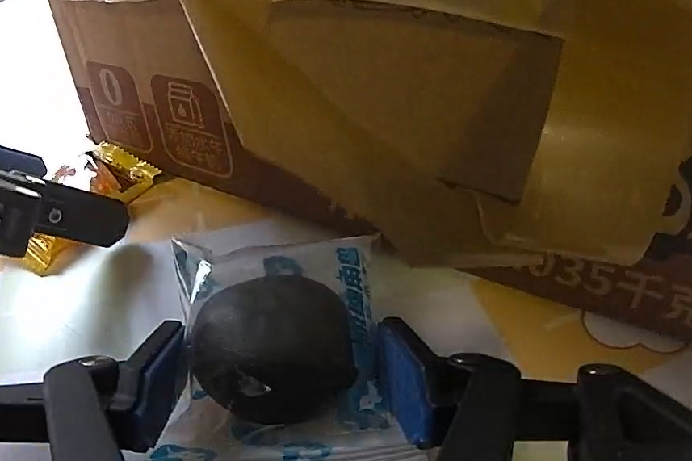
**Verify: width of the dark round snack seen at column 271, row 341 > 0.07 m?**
Nope

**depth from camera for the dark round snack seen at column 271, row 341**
13.0 cm

